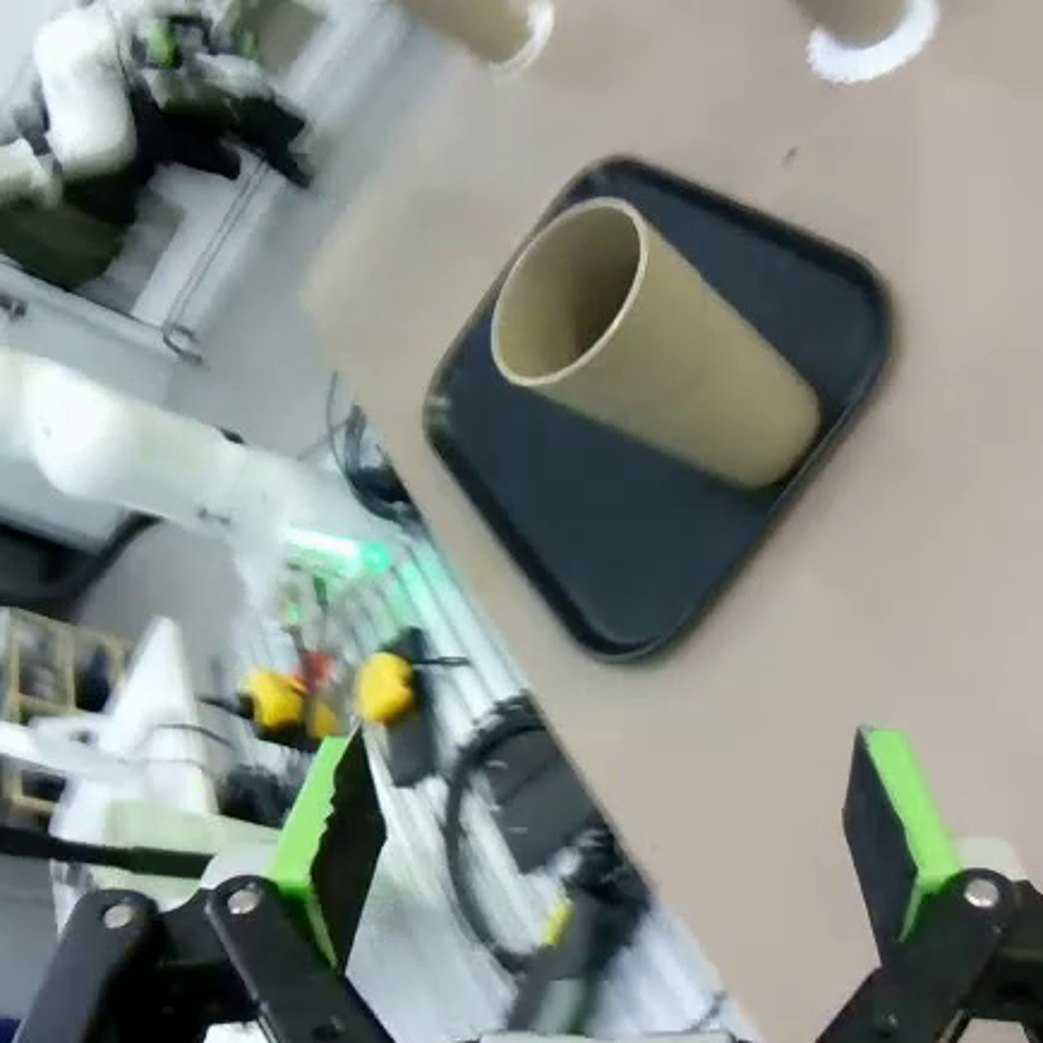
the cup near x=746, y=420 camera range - 0.40 metres
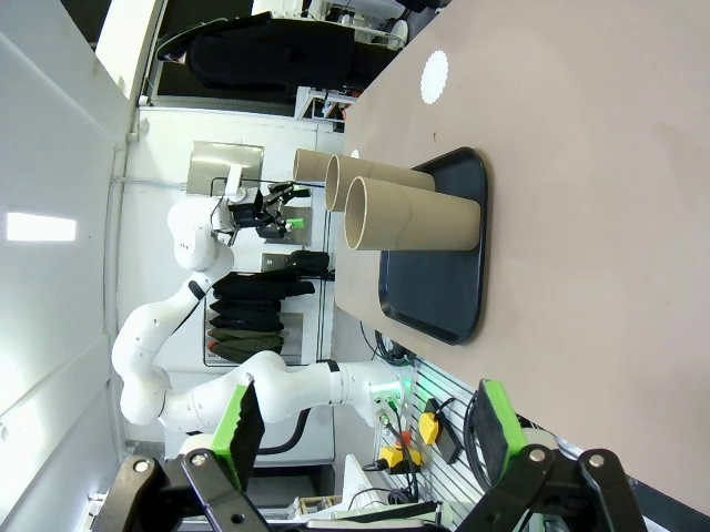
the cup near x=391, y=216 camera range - 0.43 metres
